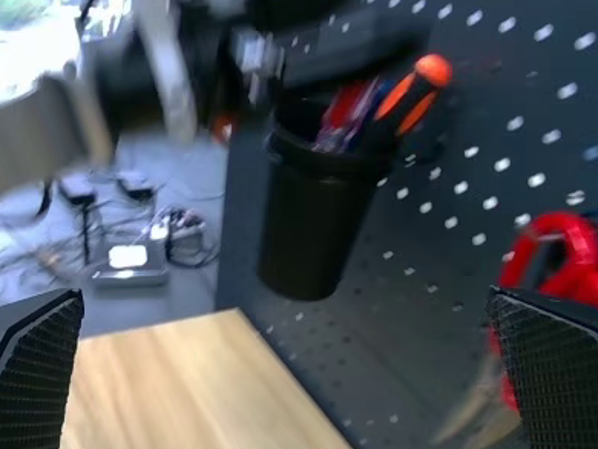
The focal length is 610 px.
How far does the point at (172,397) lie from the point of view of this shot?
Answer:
54.9 cm
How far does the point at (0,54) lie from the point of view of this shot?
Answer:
24.4 cm
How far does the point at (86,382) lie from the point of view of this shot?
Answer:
54.9 cm
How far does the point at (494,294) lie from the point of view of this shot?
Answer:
11.1 cm
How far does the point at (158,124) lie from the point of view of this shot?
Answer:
27.4 cm
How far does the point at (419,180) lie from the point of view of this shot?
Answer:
41.1 cm
